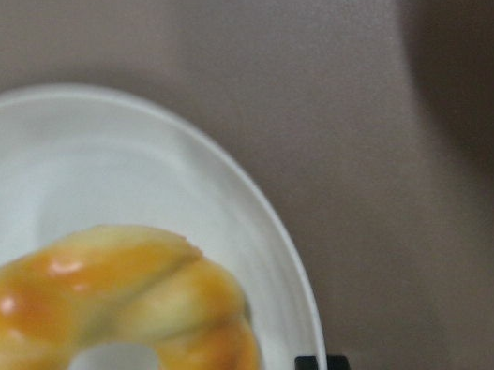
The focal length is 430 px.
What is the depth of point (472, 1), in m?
0.16
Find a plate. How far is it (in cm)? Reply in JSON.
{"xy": [79, 158], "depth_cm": 17.8}
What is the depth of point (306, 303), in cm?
15.8
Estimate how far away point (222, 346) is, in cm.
15.4
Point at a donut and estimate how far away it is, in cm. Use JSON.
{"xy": [127, 283], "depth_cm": 14.9}
